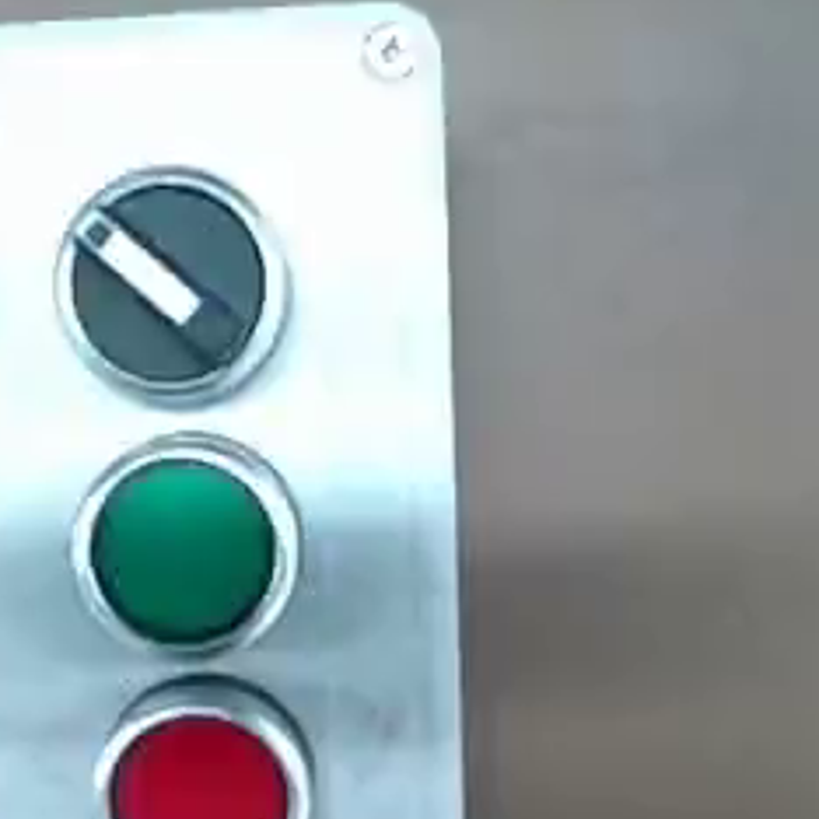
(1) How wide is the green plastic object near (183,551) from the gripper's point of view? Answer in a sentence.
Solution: The green plastic object near (183,551) is approximately 2.4 cm in width.
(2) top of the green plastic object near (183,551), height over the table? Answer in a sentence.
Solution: Measured up from the table, the highest point of the green plastic object near (183,551) is at 7.6 cm.
